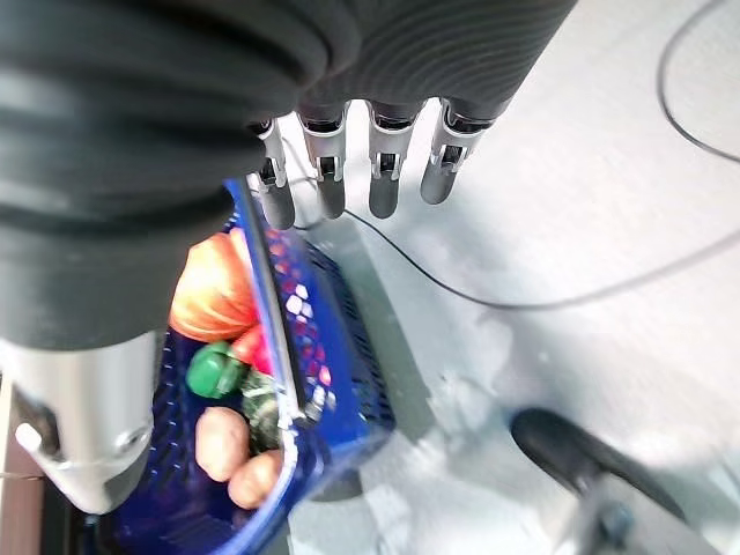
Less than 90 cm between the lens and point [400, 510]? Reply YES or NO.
YES
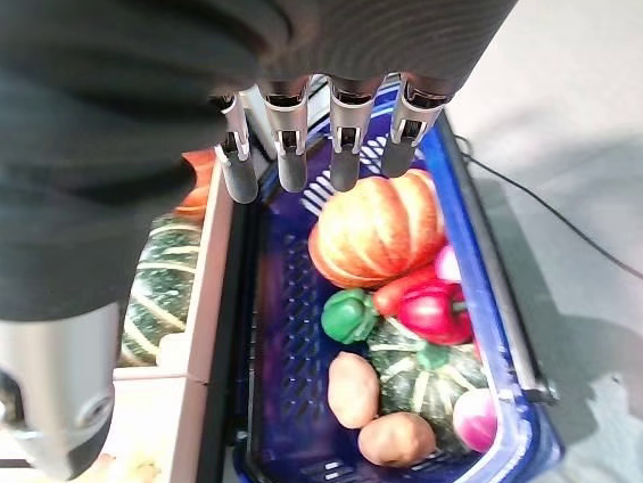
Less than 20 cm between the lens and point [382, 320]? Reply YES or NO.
NO
